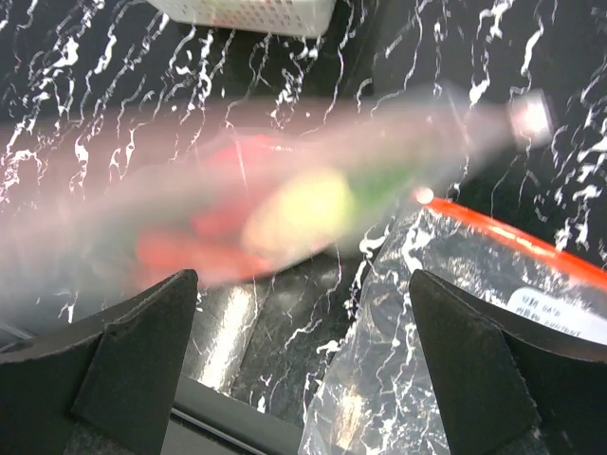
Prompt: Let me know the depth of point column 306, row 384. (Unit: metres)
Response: 0.337 m

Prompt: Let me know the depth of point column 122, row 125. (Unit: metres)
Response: 0.426 m

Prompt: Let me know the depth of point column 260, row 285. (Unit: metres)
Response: 0.363 m

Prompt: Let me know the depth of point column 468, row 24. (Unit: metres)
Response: 0.379 m

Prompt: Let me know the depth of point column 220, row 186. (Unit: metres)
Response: 0.390 m

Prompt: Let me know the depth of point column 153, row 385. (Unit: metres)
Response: 0.107 m

